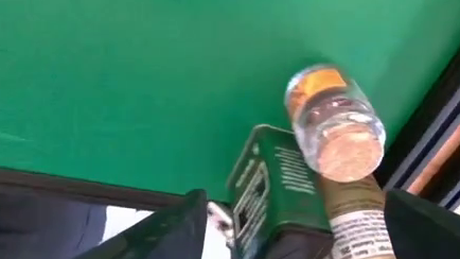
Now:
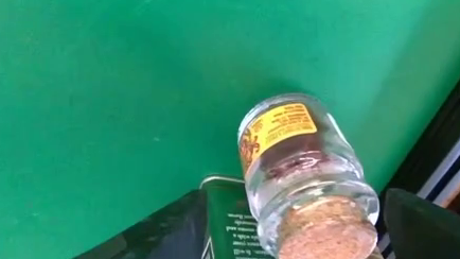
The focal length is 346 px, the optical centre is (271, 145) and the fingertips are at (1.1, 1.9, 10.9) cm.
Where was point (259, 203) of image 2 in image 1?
[306, 128]
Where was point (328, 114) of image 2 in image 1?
[351, 79]
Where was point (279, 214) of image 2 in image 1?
[321, 132]
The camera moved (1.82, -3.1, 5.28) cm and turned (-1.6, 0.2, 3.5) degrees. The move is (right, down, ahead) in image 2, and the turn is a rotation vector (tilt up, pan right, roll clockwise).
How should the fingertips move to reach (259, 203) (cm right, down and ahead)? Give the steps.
Match in image 1: (306, 128)
Lens distortion: small
Corrected for the turn = (306, 128) rotated by (1.6, -0.2, -3.5) degrees = (303, 116)
Disparity in y = 116 - 203 = -87 px
Pixels from centre = 116 - 145 = -29 px
Depth = (focal length × move down - pixels from centre × move ahead) / disparity = (346 × (-3.1) - (-29) × 5.28) / (-87) = (-1072.6 - (-153.12)) / (-87) = -919.48 / (-87) = 10.6 cm
Right of the camera = (x - centre x) × depth / focal length = (259 - 271) × 10.6 / 346 = -0.4 cm
Down from the camera = (y - centre y) × depth / focal length = (203 - 145) × 10.6 / 346 = 1.8 cm
From the fingertips = (right, down, depth) - fingertips = (-0.4, 1.8, 10.6) - (1.1, 1.9, 10.9) = (-1.5, -0.1, -0.3) cm
Between the fingers? yes
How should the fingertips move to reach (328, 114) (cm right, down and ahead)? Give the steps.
Match in image 1: (351, 79)
Lens distortion: small
Corrected for the turn = (351, 79) rotated by (1.6, -0.2, -3.5) degrees = (346, 64)
Disparity in y = 64 - 114 = -50 px
Pixels from centre = 64 - 145 = -81 px
Depth = (focal length × move down - pixels from centre × move ahead) / disparity = (346 × (-3.1) - (-81) × 5.28) / (-50) = (-1072.6 - (-427.68)) / (-50) = -644.92 / (-50) = 12.9 cm
Right of the camera = (x - centre x) × depth / focal length = (328 - 271) × 12.9 / 346 = 2.1 cm
Down from the camera = (y - centre y) × depth / focal length = (114 - 145) × 12.9 / 346 = -1.2 cm
From the fingertips = (right, down, depth) - fingertips = (2.1, -1.2, 12.9) - (1.1, 1.9, 10.9) = (1.0, -3.1, 2.0) cm
Between the fingers? no
